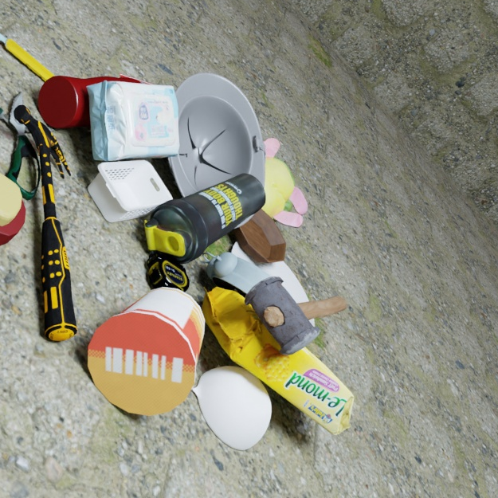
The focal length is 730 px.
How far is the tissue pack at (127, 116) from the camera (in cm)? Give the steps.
Opposite edges: (90, 121), (178, 121)
True span across the view ≈ 13.2 cm
Apparent span = 178 - 90 = 88 px
Depth = focal length · true span / apparent span = 730 · 13.2 / 88 = 109.5 cm
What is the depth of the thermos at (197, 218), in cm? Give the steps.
Opposite edges: (145, 241), (265, 195)
True span across the view ≈ 19.6 cm
Apparent span = √((265 - 145)² + (241 - 195)²) = 129 px
Depth = focal length · true span / apparent span = 730 · 19.6 / 129 = 110.9 cm
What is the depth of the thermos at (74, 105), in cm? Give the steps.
Opposite edges: (44, 81), (139, 82)
True span across the view ≈ 14.7 cm
Apparent span = √((139 - 44)² + (82 - 81)²) = 95 px
Depth = focal length · true span / apparent span = 730 · 14.7 / 95 = 113.0 cm
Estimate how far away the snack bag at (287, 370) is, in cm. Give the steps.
Opposite edges: (203, 301), (349, 419)
True span across the view ≈ 26.6 cm
Apparent span = √((349 - 203)² + (419 - 301)²) = 188 px
Depth = focal length · true span / apparent span = 730 · 26.6 / 188 = 103.3 cm
